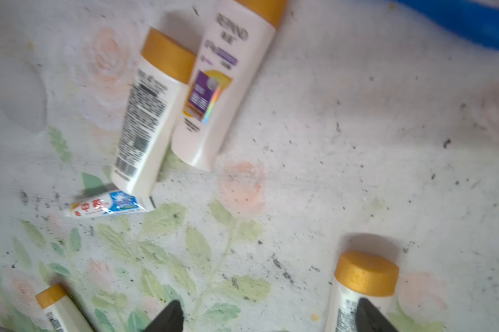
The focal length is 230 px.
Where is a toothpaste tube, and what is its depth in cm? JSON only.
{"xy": [113, 202], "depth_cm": 22.0}
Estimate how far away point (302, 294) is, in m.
0.205
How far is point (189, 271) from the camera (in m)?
0.234
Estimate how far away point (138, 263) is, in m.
0.251
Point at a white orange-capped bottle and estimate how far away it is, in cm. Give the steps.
Location: (239, 34)
Endpoints: (197, 55), (253, 78)
Apparent size = sqrt((253 - 197)^2 + (78 - 55)^2) = 61 px
True size: about 3.9 cm
Depth = focal length * true size / apparent size = 230 * 3.9 / 61 = 14.7 cm
